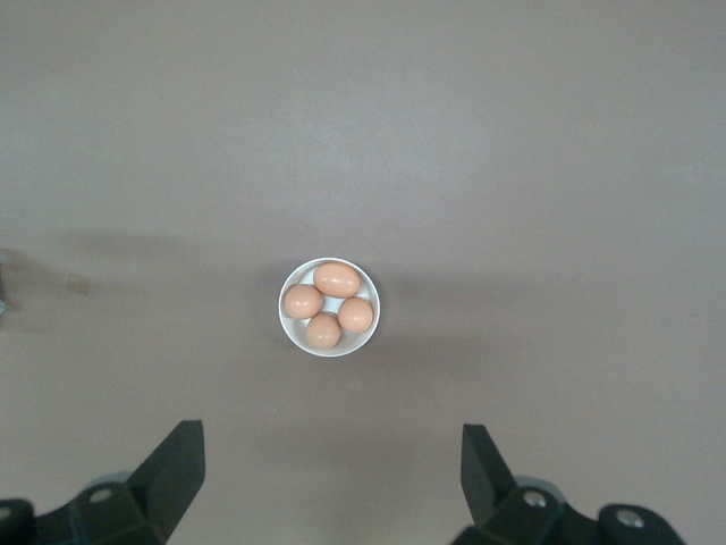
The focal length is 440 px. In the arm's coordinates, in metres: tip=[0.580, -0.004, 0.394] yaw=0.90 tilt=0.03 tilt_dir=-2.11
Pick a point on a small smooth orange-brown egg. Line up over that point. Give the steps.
Small smooth orange-brown egg: at (356, 311)
Going straight down, the gripper lands at: (362, 286)
Error right in the image ≈ -0.006 m
Error up in the image ≈ -0.026 m
Image right, in the arm's axes = (cos(yaw), sin(yaw)) = (cos(0.90), sin(0.90)) = (0.622, 0.783)
Image up, in the arm's axes = (-sin(yaw), cos(yaw)) = (-0.783, 0.622)
Move = error right · image right + error up · image up = -0.006 · (0.622, 0.783) + (-0.026) · (-0.783, 0.622) = (0.017, -0.021) m
Goal = tip + move = (0.580, -0.004) + (0.017, -0.021) = (0.597, -0.025) m
Distance to move = √(0.017² + (-0.021)²) = 0.027 m
Lined up to begin with (within 0.02 m)? 0.027 ≥ 0.02, so no
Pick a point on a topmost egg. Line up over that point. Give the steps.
Topmost egg: at (336, 278)
Going straight down, the gripper lands at: (362, 286)
Error right in the image ≈ -0.029 m
Error up in the image ≈ 0.013 m
Image right, in the arm's axes = (cos(yaw), sin(yaw)) = (cos(0.90), sin(0.90)) = (0.622, 0.783)
Image up, in the arm's axes = (-sin(yaw), cos(yaw)) = (-0.783, 0.622)
Move = error right · image right + error up · image up = -0.029 · (0.622, 0.783) + 0.013 · (-0.783, 0.622) = (-0.028, -0.015) m
Goal = tip + move = (0.580, -0.004) + (-0.028, -0.015) = (0.552, -0.019) m
Distance to move = √((-0.028)² + (-0.015)²) = 0.032 m
Lined up to begin with (within 0.02 m)? 0.032 ≥ 0.02, so no
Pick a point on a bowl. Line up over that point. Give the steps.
Bowl: at (352, 341)
Going straight down, the gripper lands at: (362, 286)
Error right in the image ≈ -0.012 m
Error up in the image ≈ -0.065 m
Image right, in the arm's axes = (cos(yaw), sin(yaw)) = (cos(0.90), sin(0.90)) = (0.622, 0.783)
Image up, in the arm's axes = (-sin(yaw), cos(yaw)) = (-0.783, 0.622)
Move = error right · image right + error up · image up = -0.012 · (0.622, 0.783) + (-0.065) · (-0.783, 0.622) = (0.043, -0.050) m
Goal = tip + move = (0.580, -0.004) + (0.043, -0.050) = (0.623, -0.054) m
Distance to move = √(0.043² + (-0.050)²) = 0.066 m
Lined up to begin with (within 0.02 m)? 0.066 ≥ 0.02, so no
